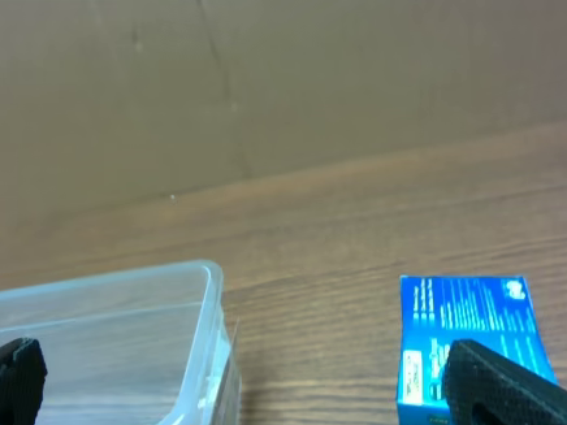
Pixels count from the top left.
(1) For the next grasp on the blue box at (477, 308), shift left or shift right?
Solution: right
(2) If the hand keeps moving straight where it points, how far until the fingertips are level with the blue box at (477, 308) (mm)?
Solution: 153 millimeters
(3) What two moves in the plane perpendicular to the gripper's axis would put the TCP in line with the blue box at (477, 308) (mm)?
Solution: right 157 millimeters / down 104 millimeters
